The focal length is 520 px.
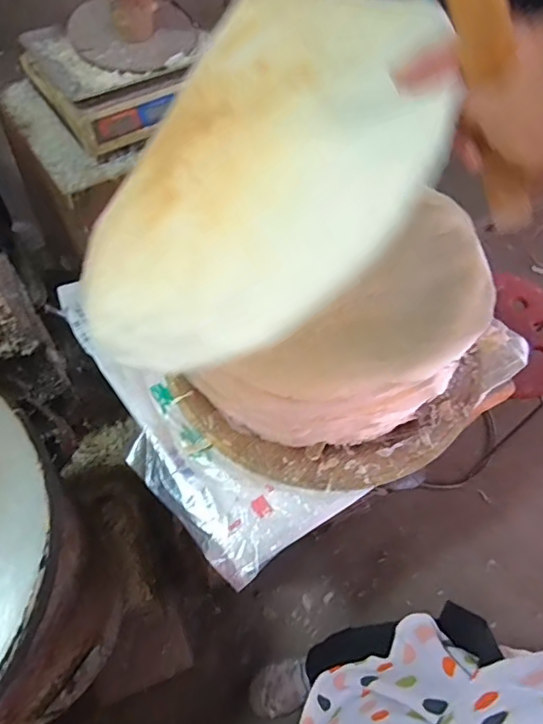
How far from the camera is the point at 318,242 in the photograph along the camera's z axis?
1.141 feet

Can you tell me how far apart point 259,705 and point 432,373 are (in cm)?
85.3

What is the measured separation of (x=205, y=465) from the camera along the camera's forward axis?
0.63 m

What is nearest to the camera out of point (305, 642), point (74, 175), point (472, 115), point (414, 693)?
point (472, 115)

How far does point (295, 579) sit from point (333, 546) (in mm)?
117

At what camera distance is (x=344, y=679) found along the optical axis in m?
0.44

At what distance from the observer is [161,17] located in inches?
40.70

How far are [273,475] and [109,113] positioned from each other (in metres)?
0.73

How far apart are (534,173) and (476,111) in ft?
0.17

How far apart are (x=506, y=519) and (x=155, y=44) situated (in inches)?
52.49

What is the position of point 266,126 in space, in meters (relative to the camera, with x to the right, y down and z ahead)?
(-0.005, -0.177, 0.402)

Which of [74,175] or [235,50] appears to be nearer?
[235,50]

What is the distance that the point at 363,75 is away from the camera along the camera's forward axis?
367 millimetres

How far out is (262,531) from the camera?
0.60 metres

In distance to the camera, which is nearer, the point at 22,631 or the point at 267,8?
the point at 22,631

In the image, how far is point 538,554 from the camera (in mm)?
1320

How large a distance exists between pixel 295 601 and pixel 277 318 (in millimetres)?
1035

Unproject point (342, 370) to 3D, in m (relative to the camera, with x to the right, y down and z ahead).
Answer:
(0.075, 0.010, 0.575)

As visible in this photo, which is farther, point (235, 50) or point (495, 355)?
point (495, 355)

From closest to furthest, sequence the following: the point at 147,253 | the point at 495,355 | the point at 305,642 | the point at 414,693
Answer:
the point at 414,693
the point at 147,253
the point at 495,355
the point at 305,642

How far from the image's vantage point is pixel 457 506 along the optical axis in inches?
52.88

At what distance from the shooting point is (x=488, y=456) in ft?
4.63

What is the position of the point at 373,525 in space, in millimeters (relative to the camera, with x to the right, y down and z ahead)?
(244, 397, 1281)
